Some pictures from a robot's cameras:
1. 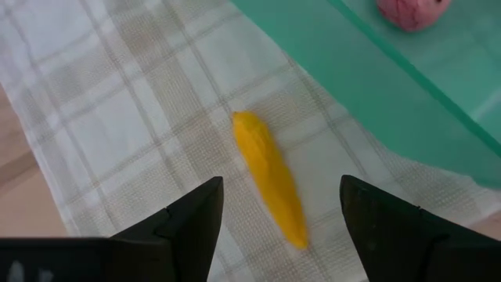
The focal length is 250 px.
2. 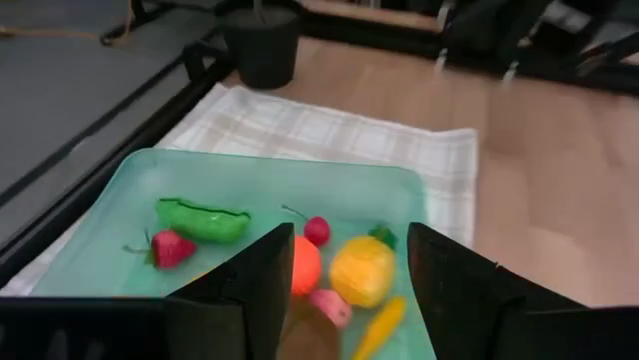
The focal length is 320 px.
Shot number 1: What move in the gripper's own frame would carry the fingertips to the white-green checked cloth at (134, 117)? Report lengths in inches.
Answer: The move is 2.7 inches to the left, 1.0 inches up and 1.0 inches forward.
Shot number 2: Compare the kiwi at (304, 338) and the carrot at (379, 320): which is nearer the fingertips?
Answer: The kiwi sits closer.
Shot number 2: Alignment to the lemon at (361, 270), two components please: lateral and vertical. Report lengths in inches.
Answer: Slide 0.7 inches to the right and 3.4 inches down.
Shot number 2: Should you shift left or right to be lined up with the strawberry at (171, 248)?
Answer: Left, as far as I can tell.
